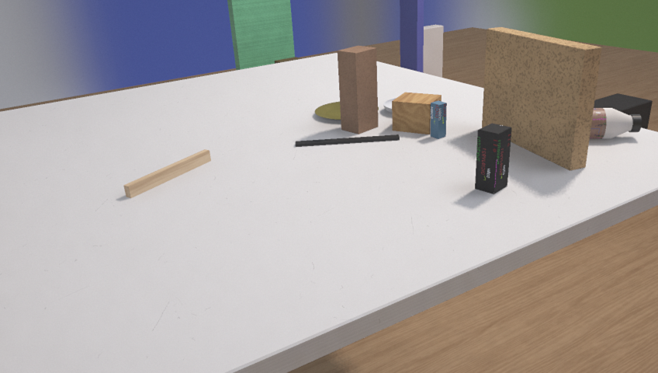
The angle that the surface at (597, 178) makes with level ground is 0°.
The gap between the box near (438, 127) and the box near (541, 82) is 8.1 centimetres.
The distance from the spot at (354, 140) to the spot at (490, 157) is 29.9 centimetres.
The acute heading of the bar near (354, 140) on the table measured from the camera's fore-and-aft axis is 90°.
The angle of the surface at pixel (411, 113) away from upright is 0°.
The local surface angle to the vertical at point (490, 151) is 0°.
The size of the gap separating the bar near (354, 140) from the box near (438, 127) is 5.7 centimetres.
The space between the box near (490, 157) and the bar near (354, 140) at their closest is 22.5 centimetres.
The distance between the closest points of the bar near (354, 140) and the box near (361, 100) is 3.0 centimetres.
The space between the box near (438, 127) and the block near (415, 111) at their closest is 0.9 centimetres.
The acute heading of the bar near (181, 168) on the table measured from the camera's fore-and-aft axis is 36°.
